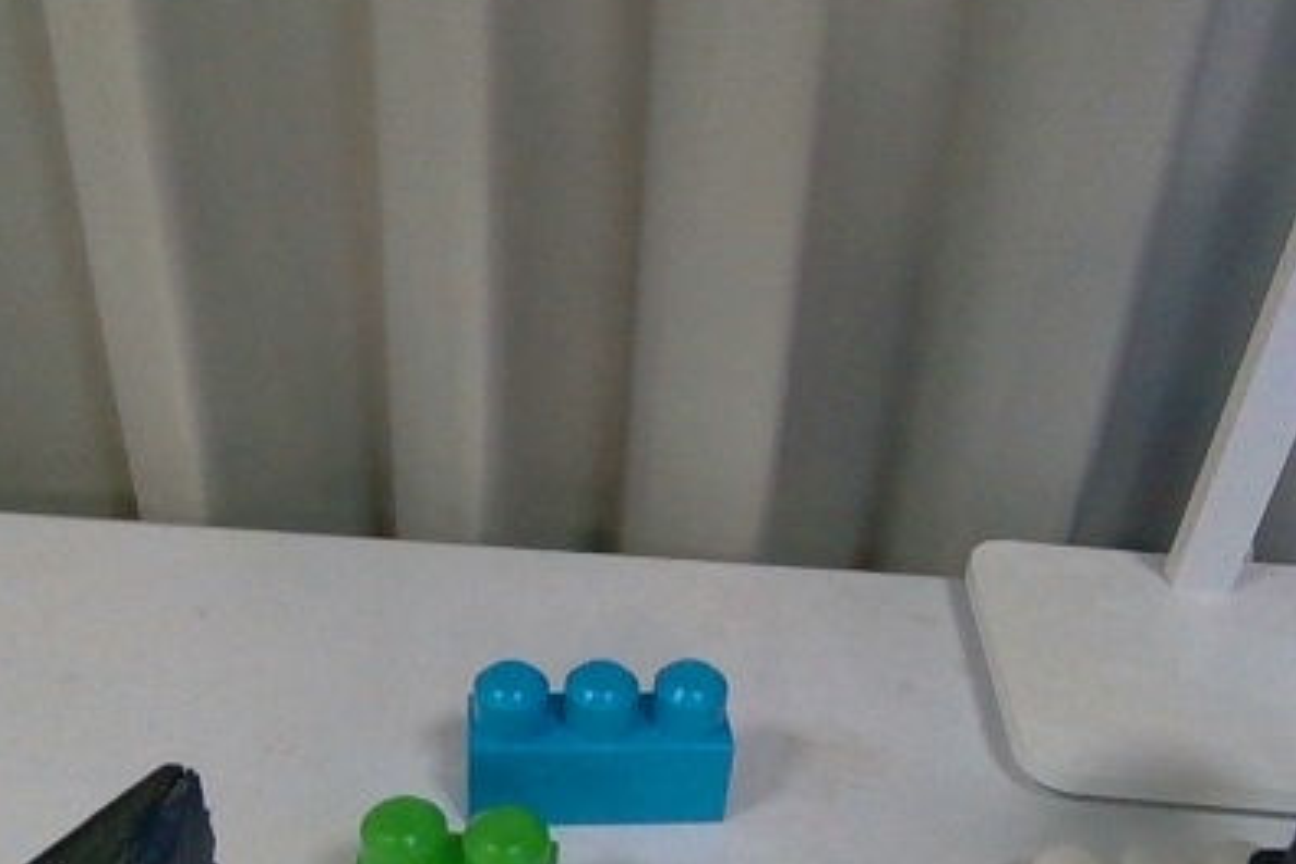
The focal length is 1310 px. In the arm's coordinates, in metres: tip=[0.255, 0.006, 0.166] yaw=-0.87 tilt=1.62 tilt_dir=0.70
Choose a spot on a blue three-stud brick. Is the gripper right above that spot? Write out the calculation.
Blue three-stud brick: at (603, 744)
Spot straight below the gripper: below the picture
Gap right in the picture ~ -0.007 m
Gap up in the picture ~ 0.308 m
Picture right, in the arm's axes = (cos(yaw), sin(yaw)) = (cos(-0.87), sin(-0.87)) = (0.645, -0.764)
Picture up, in the arm's axes = (-sin(yaw), cos(yaw)) = (0.764, 0.645)
Move = gap right * picture right + gap up * picture up = -0.007 * (0.645, -0.764) + 0.308 * (0.764, 0.645) = (0.231, 0.204) m
Goal = tip + move = (0.255, 0.006) + (0.231, 0.204) = (0.486, 0.210) m
Length of the move = sqrt(0.231**2 + 0.204**2) = 0.308 m
Lined up (within 0.02 m)? 0.308 >= 0.02, so no
